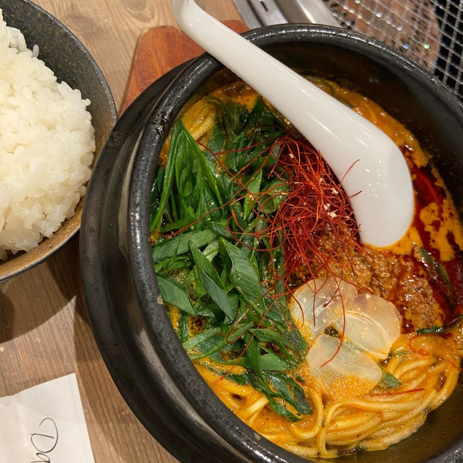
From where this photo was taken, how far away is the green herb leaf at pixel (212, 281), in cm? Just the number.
30.1
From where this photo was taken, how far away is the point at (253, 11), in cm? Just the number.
42.4
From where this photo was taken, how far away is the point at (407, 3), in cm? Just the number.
42.1
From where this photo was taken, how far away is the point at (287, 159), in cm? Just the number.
34.4
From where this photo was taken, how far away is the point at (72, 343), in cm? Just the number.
35.4
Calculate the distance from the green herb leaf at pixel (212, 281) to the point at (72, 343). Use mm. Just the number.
100
